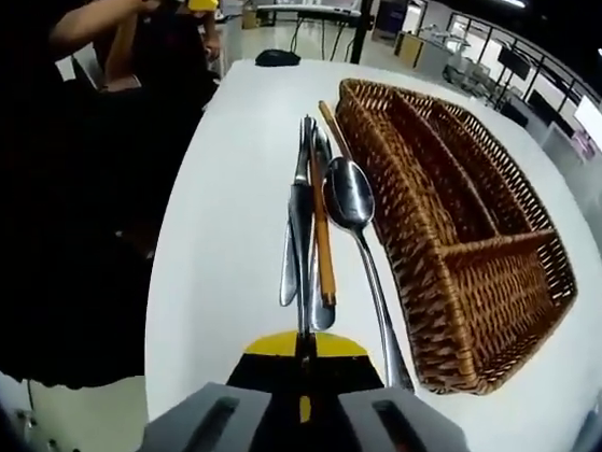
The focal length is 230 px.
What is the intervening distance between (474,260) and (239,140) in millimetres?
265

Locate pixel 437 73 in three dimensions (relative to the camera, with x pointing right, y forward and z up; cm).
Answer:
(291.2, 337.9, 328.8)

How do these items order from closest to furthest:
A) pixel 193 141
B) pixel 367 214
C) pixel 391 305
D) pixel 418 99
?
pixel 391 305
pixel 367 214
pixel 193 141
pixel 418 99

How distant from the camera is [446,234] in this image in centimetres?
18.0

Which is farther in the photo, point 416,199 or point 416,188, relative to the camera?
point 416,188

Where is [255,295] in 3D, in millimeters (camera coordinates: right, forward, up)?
(-31, 147, -47)

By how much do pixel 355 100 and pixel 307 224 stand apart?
0.488 feet

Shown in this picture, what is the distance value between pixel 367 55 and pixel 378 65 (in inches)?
27.06

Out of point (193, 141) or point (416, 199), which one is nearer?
point (416, 199)

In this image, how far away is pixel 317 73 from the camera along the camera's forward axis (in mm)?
392

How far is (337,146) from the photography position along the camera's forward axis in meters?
0.24

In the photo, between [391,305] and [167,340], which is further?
[391,305]

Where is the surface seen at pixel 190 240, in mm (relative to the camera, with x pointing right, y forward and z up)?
(-88, 166, -11)

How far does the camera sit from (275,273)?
157 mm

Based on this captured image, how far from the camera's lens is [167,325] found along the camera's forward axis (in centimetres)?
12.7

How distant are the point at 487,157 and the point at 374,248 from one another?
0.672ft

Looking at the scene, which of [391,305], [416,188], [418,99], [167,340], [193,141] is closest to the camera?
[167,340]

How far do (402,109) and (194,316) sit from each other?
1.066 ft

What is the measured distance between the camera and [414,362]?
4.87 inches

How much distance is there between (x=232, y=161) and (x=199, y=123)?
0.11 meters

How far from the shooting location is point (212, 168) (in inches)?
8.34

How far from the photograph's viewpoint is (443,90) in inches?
19.12

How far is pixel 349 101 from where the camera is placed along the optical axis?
0.23m
